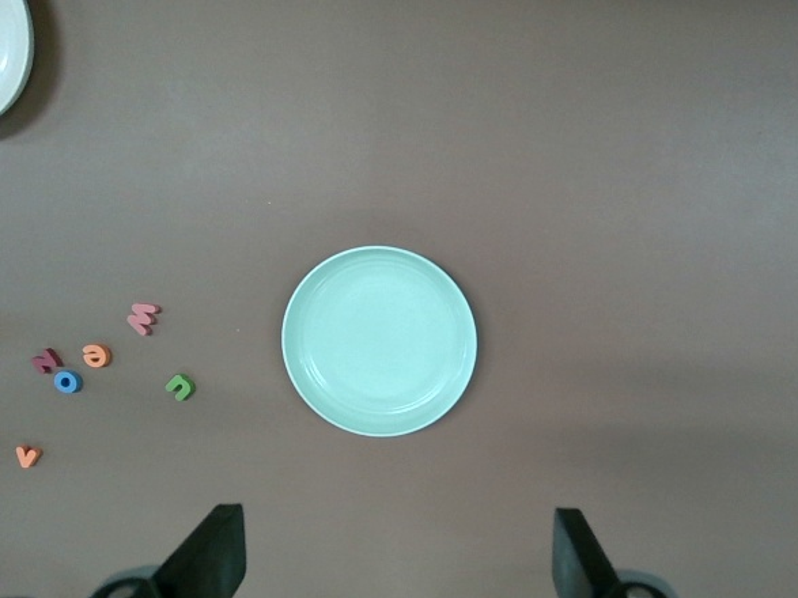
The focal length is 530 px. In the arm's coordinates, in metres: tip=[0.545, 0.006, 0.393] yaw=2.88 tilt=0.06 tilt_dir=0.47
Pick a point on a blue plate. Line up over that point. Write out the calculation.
Blue plate: pixel (378, 336)
Where the gripper would land: (442, 327)
Error right in the image ≈ -0.067 m
Error up in the image ≈ -0.010 m
Image right, in the arm's axes = (cos(yaw), sin(yaw)) = (cos(2.88), sin(2.88)) = (-0.966, 0.259)
Image up, in the arm's axes = (-sin(yaw), cos(yaw)) = (-0.259, -0.966)
Move = error right · image right + error up · image up = -0.067 · (-0.966, 0.259) + (-0.010) · (-0.259, -0.966) = (0.067, -0.008) m
Target = tip + move = (0.545, 0.006) + (0.067, -0.008) = (0.612, -0.002) m
Length of the move = √(0.067² + (-0.008)²) = 0.067 m
Lined up already (within 0.02 m)? 0.067 ≥ 0.02, so no
